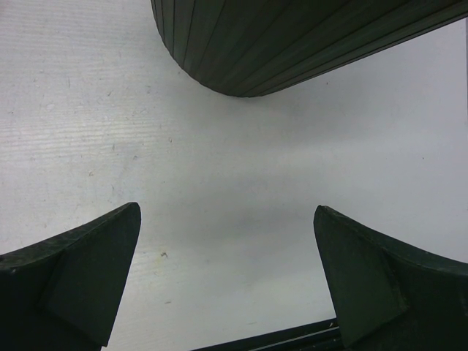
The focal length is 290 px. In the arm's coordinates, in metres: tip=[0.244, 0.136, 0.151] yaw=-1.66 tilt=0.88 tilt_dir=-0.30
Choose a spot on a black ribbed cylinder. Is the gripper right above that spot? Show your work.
Black ribbed cylinder: at (244, 47)
Where the gripper would land: (192, 190)
Offset right in the image ≈ 0.016 m
Offset up in the image ≈ 0.094 m
Image right, in the arm's axes = (cos(yaw), sin(yaw)) = (cos(-1.66), sin(-1.66)) = (-0.089, -0.996)
Image up, in the arm's axes = (-sin(yaw), cos(yaw)) = (0.996, -0.089)
Move = offset right × image right + offset up × image up = 0.016 × (-0.089, -0.996) + 0.094 × (0.996, -0.089) = (0.092, -0.024) m
New position = tip + move = (0.244, 0.136) + (0.092, -0.024) = (0.336, 0.112) m
Distance to move = √(0.092² + (-0.024)²) = 0.095 m
Lined up (within 0.02 m)? 0.095 ≥ 0.02, so no
